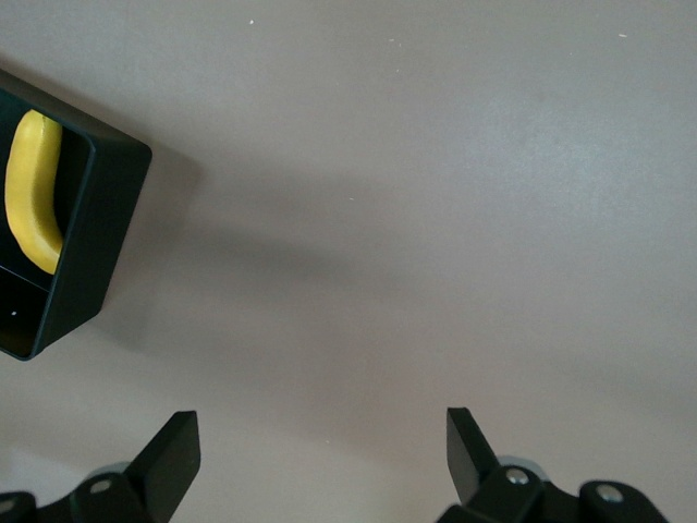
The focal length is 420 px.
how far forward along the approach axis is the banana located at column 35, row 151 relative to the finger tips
The gripper's remaining advance to be level with the banana located at column 35, row 151 is 27.5cm.
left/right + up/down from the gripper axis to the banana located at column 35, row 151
To center the banana located at column 35, row 151 on the tool axis, the gripper moves 30.3cm to the left and 14.1cm up.
